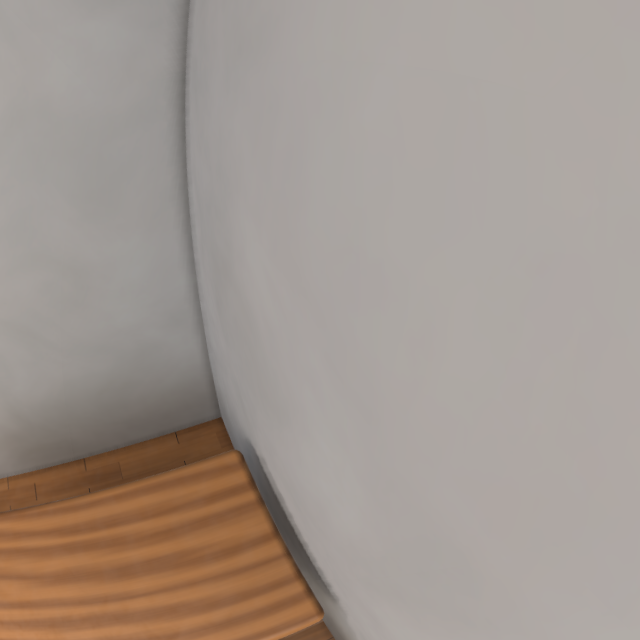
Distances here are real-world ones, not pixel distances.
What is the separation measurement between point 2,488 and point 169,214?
4.851ft

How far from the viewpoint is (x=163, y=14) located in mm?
334

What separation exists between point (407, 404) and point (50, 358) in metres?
0.955

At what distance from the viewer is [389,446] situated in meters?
0.170

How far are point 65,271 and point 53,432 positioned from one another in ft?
2.378

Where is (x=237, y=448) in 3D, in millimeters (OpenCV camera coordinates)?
(-300, 467, 1114)

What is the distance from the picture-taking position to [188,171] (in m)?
0.565

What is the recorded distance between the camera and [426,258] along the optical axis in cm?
11.4

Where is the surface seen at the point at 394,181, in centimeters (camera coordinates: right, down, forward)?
(2.8, -5.3, 11.6)

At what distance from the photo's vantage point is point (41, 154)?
0.390 metres

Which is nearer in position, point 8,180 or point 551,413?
point 551,413

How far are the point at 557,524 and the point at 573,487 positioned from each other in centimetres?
1.9

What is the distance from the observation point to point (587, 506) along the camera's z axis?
0.068 meters

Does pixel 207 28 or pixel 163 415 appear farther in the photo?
pixel 163 415

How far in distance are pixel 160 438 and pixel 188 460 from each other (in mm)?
161

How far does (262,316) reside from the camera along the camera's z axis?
1.062 ft

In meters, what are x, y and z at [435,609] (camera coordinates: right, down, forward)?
(0.082, 0.206, 0.161)

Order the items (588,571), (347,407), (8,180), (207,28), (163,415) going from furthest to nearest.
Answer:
(163,415), (8,180), (207,28), (347,407), (588,571)

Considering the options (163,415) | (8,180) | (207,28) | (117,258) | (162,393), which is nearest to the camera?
(207,28)

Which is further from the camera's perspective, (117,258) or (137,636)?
(117,258)

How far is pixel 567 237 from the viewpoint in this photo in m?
0.065

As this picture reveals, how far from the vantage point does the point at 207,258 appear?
0.556 meters
